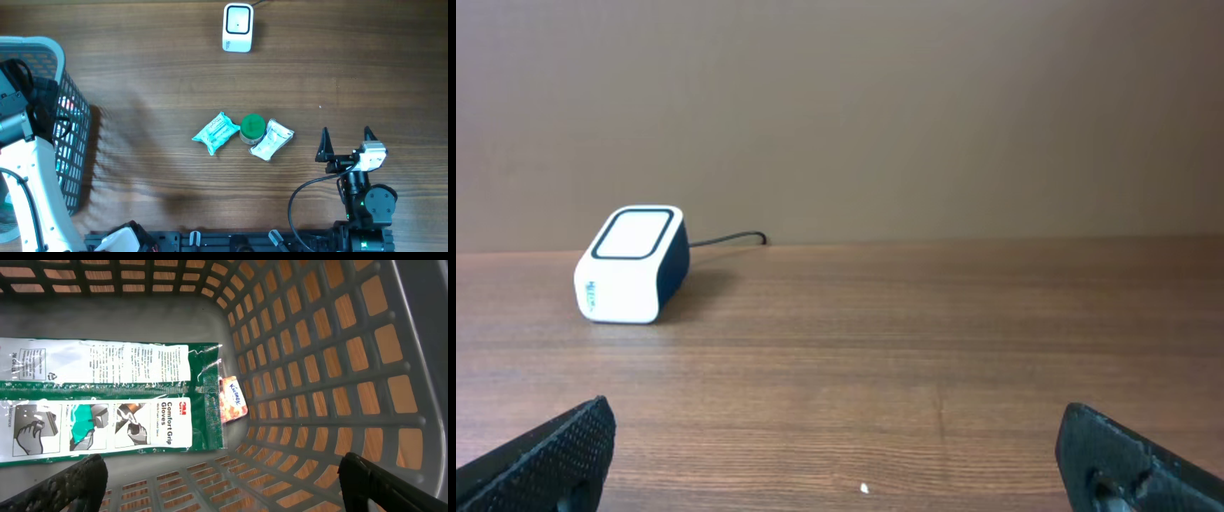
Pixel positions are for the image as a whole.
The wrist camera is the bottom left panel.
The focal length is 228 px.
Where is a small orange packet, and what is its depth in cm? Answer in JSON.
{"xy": [233, 398], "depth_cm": 29.6}
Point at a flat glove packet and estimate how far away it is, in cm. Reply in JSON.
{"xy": [98, 403], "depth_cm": 25.4}
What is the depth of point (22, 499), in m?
0.060
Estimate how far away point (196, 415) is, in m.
0.282
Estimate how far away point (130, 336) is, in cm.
28.2
